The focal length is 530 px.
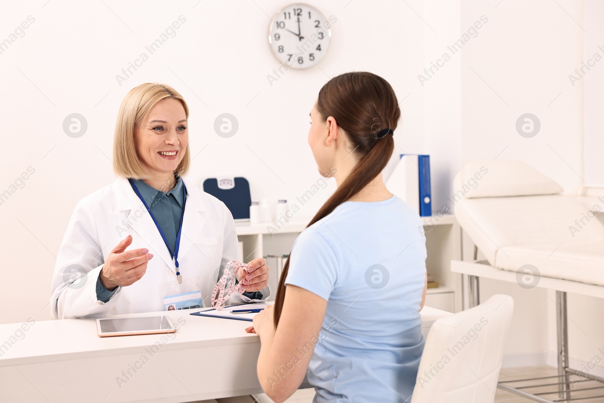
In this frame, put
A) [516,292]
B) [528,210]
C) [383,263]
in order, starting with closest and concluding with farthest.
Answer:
1. [383,263]
2. [528,210]
3. [516,292]

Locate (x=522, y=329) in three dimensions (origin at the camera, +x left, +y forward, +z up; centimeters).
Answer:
(-140, 334, -82)

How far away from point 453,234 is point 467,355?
88.8 inches

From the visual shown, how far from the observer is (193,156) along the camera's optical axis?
315 cm

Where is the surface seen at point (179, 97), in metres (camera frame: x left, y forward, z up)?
(0.44, 1.88, 0.37)

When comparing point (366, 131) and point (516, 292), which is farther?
point (516, 292)

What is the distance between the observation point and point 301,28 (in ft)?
10.9

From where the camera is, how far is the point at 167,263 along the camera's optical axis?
5.57ft

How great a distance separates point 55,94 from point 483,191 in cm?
237

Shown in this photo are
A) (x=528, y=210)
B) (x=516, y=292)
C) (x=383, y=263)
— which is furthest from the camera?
(x=516, y=292)

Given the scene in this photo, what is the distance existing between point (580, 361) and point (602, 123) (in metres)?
1.50

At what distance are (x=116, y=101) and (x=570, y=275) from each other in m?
2.48

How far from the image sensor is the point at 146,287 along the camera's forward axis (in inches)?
65.9

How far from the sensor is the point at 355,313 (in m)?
1.07

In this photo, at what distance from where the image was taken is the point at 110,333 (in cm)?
119

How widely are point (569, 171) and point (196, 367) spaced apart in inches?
121

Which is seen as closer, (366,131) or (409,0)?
(366,131)

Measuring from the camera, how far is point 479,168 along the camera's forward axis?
279cm

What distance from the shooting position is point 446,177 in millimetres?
3396

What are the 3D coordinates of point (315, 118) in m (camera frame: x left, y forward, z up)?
(-0.03, 1.19, 0.19)

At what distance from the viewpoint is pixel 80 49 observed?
294cm

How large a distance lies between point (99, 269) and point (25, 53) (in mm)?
1977
